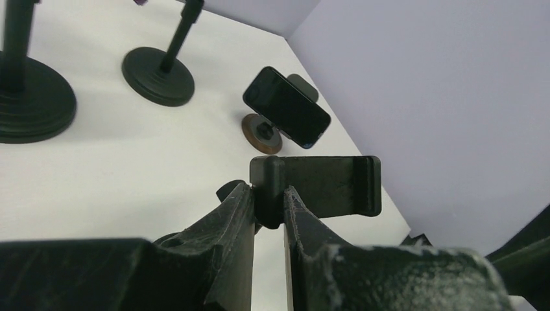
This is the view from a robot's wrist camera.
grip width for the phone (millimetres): 72
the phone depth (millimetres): 468
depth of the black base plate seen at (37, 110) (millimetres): 290
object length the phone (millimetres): 148
